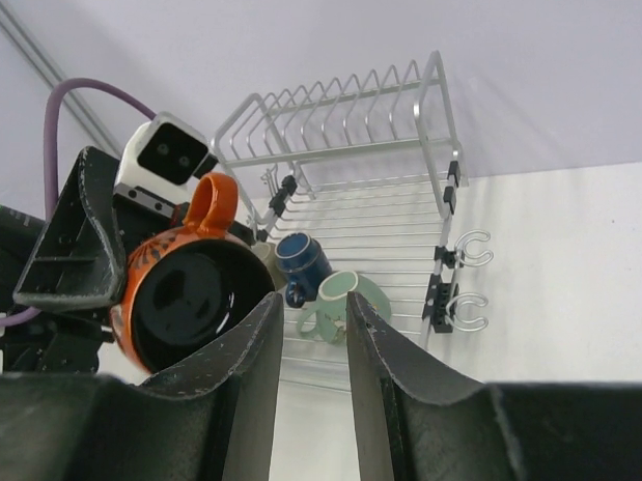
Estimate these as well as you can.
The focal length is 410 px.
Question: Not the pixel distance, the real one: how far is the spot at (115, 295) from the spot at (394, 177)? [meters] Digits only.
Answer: 0.624

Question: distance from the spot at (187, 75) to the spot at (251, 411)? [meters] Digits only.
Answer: 0.759

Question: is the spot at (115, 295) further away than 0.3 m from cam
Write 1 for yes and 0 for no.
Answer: 0

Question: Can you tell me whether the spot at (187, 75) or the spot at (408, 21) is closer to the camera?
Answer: spot at (408, 21)

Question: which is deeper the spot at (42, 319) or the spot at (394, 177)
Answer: spot at (394, 177)

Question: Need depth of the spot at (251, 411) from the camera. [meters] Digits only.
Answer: 0.078

